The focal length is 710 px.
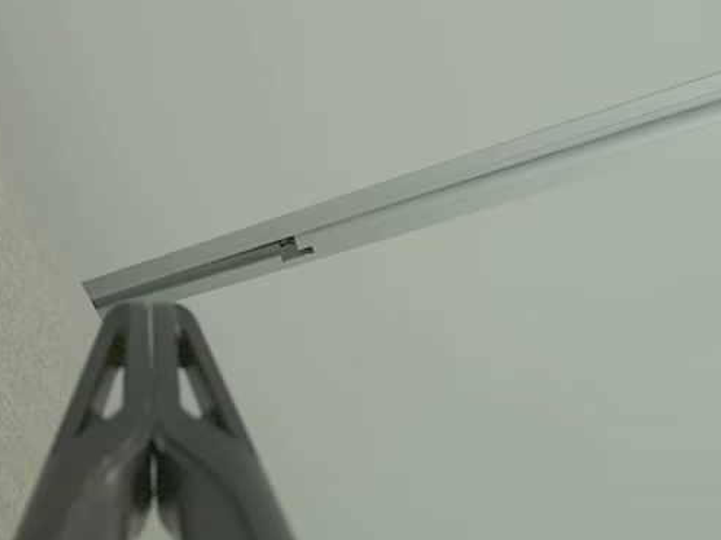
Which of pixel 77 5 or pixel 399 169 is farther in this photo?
pixel 399 169

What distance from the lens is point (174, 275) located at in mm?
772

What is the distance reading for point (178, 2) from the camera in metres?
0.622

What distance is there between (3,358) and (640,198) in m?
0.690

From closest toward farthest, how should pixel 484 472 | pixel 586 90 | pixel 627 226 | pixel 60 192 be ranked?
pixel 60 192 < pixel 586 90 < pixel 627 226 < pixel 484 472

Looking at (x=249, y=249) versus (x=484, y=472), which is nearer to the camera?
(x=249, y=249)

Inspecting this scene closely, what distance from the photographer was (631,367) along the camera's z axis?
932mm

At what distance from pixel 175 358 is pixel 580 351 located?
2.848 ft

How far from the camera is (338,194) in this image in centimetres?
75.9

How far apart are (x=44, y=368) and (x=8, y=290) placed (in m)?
0.043

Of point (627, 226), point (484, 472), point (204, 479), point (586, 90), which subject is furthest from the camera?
point (484, 472)

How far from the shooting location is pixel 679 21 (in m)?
0.729

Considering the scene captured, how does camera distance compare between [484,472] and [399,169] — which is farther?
[484,472]

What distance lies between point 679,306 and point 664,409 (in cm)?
14.6

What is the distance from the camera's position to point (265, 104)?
690 millimetres

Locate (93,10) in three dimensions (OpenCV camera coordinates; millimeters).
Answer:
(-234, -235, 606)

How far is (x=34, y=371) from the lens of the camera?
0.309 m

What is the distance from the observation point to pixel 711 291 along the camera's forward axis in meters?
0.889

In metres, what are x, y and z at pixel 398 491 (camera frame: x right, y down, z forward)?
(0.047, 0.295, 0.993)

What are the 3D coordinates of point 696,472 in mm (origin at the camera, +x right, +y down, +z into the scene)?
(399, 248, 994)

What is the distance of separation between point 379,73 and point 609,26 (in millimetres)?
207

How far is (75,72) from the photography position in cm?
62.9

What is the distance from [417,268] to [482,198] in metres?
0.101
